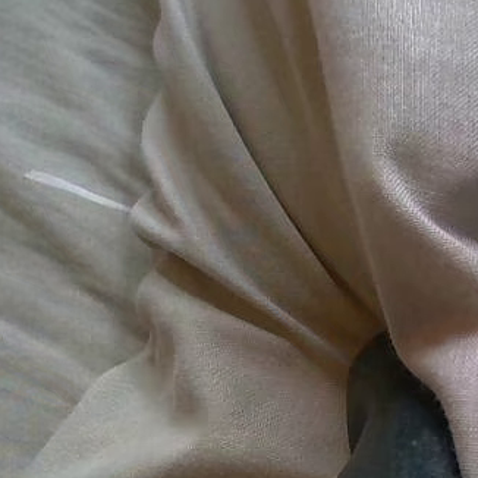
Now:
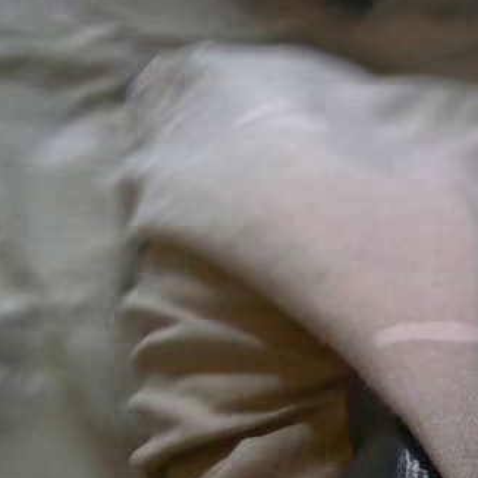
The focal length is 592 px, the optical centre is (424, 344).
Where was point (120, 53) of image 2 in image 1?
out of view
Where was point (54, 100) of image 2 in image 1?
out of view
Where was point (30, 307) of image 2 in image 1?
out of view
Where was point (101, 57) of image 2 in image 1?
out of view
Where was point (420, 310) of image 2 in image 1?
moved
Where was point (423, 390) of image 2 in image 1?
moved
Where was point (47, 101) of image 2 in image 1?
out of view
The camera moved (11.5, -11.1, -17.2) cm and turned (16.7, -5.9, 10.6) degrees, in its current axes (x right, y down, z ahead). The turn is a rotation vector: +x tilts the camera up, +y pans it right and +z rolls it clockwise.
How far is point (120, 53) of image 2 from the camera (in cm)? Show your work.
Match in image 1: out of view, so can't triangulate
Depth by eye: about 52.2 cm
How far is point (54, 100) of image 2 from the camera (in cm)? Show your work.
Match in image 1: out of view, so can't triangulate
Depth by eye: about 47.4 cm
